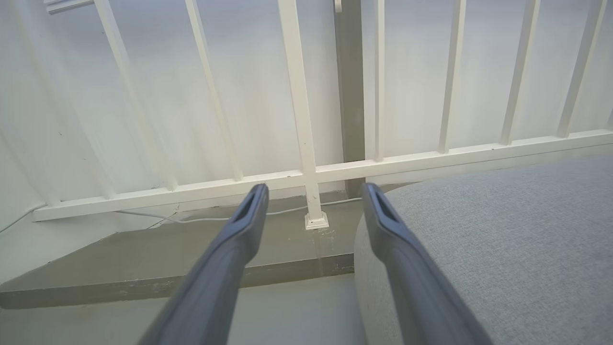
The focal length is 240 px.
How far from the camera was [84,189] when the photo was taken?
2.478 feet

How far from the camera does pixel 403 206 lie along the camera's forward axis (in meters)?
0.347

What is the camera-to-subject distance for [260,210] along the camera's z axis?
0.322 feet

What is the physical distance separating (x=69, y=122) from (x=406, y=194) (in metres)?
0.825

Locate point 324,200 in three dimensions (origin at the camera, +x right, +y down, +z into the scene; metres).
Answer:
(0.074, 0.102, 0.876)

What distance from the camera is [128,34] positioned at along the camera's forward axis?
27.71 inches

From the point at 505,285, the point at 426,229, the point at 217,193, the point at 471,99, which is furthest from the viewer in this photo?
the point at 471,99

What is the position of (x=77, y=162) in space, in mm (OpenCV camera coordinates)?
(-739, -35, 733)

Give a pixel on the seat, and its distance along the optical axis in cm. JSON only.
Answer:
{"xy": [503, 239], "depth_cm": 24.3}

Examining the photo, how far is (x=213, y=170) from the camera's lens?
3.018ft

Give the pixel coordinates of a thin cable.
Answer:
(191,219)

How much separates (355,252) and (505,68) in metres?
0.875

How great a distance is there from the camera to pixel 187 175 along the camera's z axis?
3.037ft

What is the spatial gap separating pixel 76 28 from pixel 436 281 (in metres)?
1.060

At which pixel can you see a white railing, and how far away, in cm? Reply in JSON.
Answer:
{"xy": [297, 119], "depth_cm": 60.2}

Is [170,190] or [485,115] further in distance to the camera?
[485,115]

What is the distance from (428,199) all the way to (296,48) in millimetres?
429

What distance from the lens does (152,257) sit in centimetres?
70.5

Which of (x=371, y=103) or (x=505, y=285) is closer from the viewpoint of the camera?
(x=505, y=285)

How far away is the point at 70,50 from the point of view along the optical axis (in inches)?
26.99
